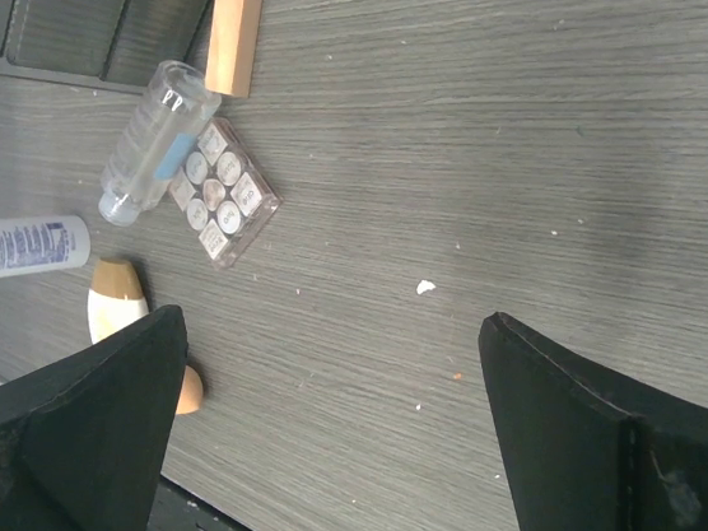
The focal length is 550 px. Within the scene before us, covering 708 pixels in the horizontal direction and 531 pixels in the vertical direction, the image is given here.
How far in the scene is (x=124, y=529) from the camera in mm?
108

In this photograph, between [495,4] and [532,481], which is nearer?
[532,481]

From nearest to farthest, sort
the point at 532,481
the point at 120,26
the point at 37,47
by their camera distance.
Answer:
1. the point at 532,481
2. the point at 37,47
3. the point at 120,26

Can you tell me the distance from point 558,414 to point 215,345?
302 mm

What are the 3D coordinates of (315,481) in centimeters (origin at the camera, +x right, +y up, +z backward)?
(-2.3, -13.0, -33.2)

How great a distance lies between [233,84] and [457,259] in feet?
0.540

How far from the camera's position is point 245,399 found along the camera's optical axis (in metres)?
0.359

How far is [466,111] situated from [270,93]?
12.3cm

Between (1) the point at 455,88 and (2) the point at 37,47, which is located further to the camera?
(2) the point at 37,47

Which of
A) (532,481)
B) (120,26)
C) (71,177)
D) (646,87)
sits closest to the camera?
(532,481)

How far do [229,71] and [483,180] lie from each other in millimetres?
162

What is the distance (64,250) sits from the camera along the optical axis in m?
0.425

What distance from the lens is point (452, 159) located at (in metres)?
0.259

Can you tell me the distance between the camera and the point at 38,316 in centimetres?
50.7

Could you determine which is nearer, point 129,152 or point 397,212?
point 397,212

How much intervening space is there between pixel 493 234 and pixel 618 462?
18.2 centimetres

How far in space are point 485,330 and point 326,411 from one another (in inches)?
7.62

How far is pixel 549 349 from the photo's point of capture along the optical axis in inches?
4.41

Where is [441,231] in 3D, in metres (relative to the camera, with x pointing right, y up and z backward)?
(0.042, 0.017, -0.266)

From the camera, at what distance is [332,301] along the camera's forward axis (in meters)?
0.308

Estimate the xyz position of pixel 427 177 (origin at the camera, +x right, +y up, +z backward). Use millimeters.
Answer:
(35, 43, -267)

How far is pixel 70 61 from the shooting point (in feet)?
0.954

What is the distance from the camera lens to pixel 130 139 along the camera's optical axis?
0.330 m
